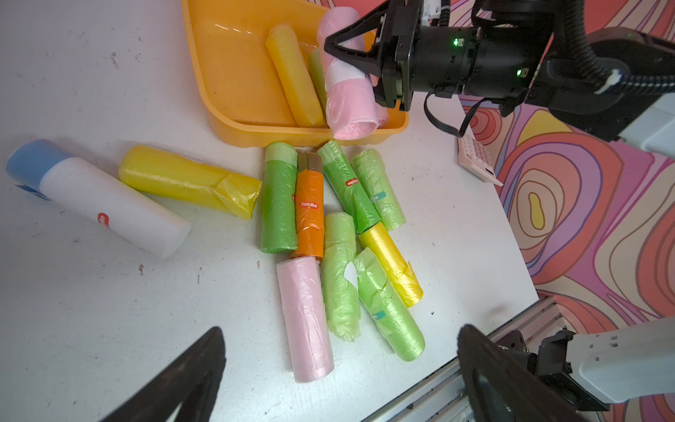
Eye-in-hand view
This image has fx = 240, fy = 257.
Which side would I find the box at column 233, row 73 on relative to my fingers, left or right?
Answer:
For the box at column 233, row 73, it's left.
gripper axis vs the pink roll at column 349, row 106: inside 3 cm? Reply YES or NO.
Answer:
NO
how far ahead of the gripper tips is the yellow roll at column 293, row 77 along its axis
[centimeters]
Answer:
Looks like 37.1 cm.
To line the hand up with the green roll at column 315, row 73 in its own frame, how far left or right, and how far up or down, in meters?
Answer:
The gripper should go 0.040 m to the left and 0.098 m up.
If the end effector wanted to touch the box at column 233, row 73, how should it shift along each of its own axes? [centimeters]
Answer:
The fingertips will meet the box at column 233, row 73 after a gripper-frame move of 16.8 cm to the left, 9.7 cm up and 36.7 cm forward.
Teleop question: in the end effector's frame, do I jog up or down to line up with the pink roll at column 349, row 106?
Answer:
In gripper coordinates, the vertical direction toward the pink roll at column 349, row 106 is up.
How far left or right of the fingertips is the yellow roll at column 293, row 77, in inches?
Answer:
Best guess: 2.9 in to the left.
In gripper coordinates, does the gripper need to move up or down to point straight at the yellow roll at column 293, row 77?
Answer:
Move the gripper up.
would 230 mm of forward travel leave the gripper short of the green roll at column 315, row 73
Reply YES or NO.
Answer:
YES
